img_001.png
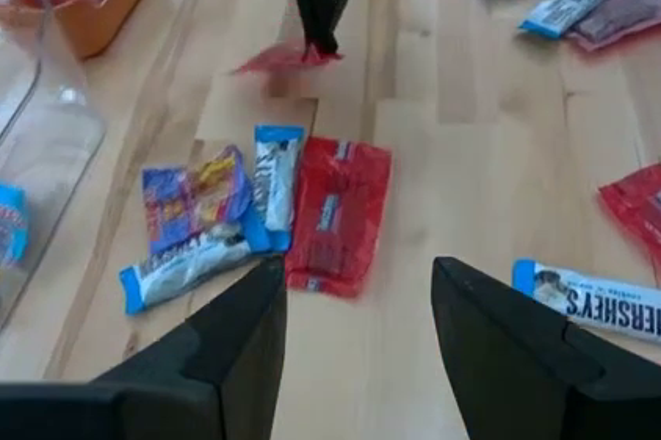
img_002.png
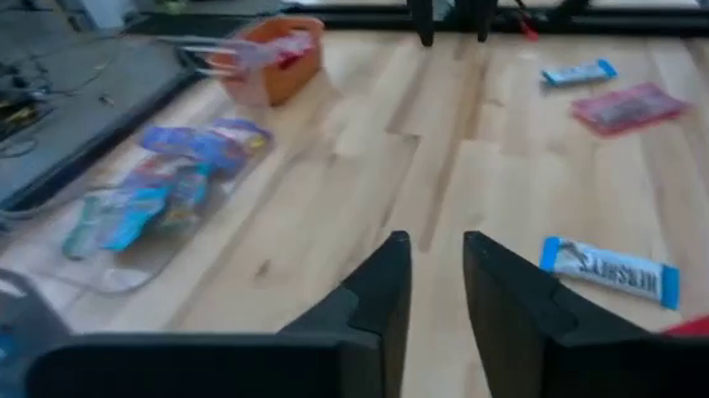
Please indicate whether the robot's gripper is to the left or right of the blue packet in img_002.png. left
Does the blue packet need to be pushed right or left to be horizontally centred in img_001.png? left
